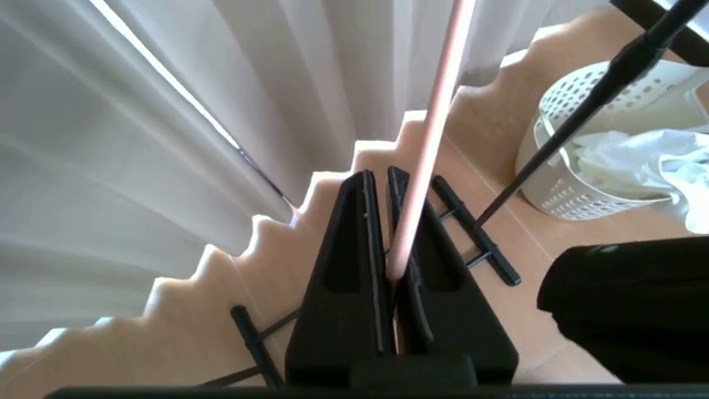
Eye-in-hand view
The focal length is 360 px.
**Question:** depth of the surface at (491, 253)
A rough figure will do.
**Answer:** The estimated depth of the surface at (491, 253) from the camera is 107 cm.

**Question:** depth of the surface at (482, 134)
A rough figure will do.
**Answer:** The estimated depth of the surface at (482, 134) from the camera is 123 cm.

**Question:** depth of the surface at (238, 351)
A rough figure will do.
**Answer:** The estimated depth of the surface at (238, 351) from the camera is 108 cm.

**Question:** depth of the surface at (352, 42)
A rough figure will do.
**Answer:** The estimated depth of the surface at (352, 42) from the camera is 76 cm.

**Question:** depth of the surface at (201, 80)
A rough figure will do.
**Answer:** The estimated depth of the surface at (201, 80) from the camera is 55 cm.

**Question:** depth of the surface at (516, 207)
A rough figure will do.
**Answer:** The estimated depth of the surface at (516, 207) from the camera is 113 cm.

